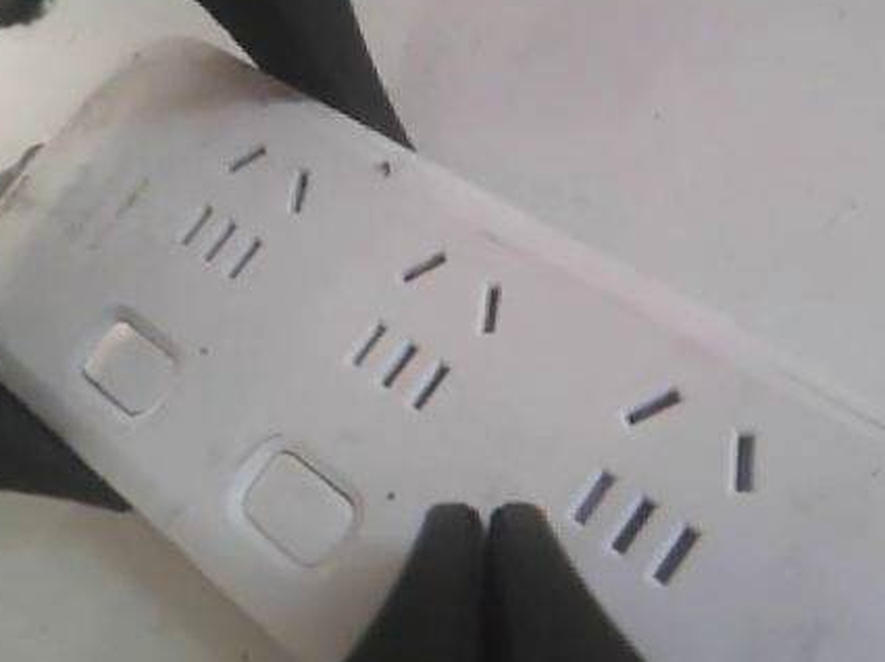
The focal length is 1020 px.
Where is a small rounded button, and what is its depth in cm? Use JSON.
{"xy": [298, 508], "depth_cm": 13.0}
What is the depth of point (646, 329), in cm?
12.7
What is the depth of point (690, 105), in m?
0.175
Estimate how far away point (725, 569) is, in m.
0.114
